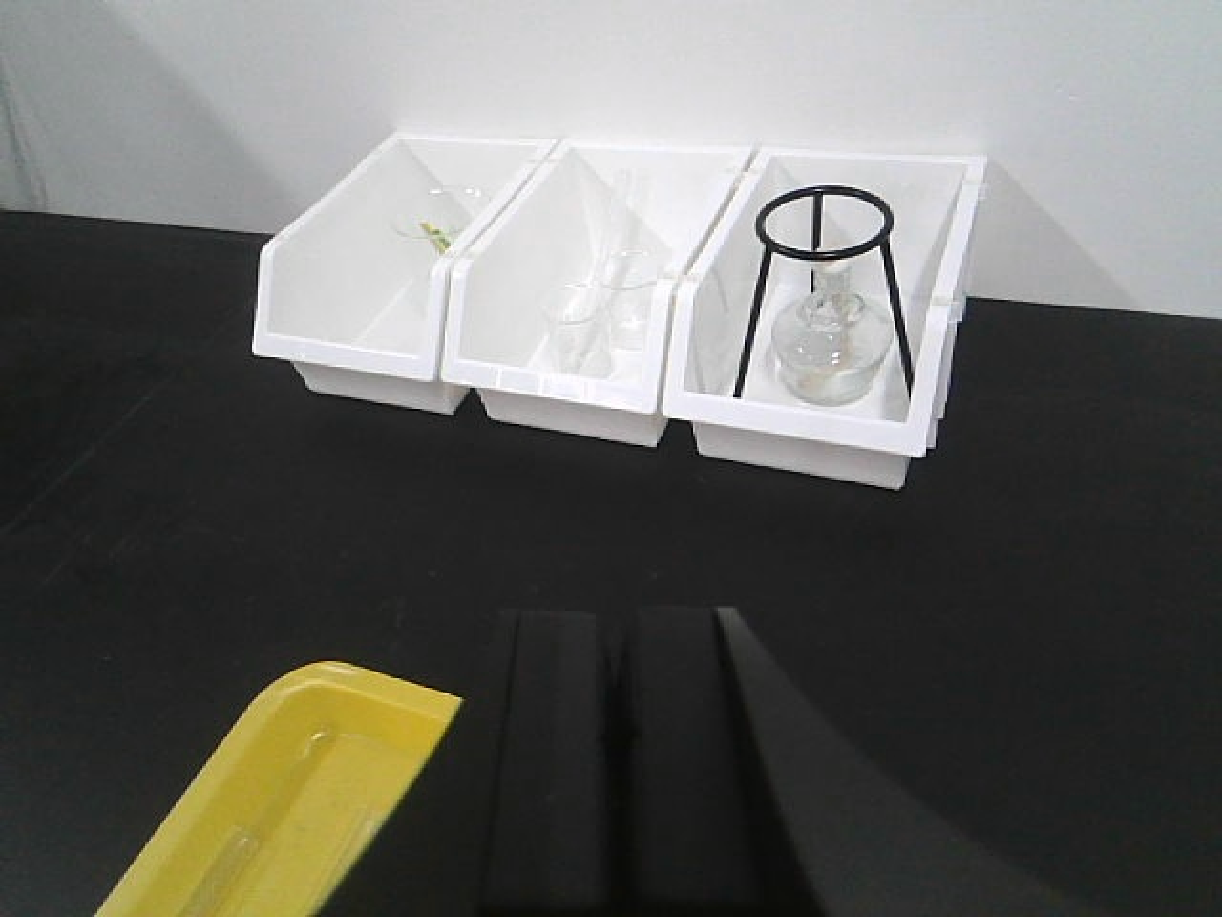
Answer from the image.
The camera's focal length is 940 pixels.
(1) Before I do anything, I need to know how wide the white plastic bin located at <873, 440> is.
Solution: 160 mm
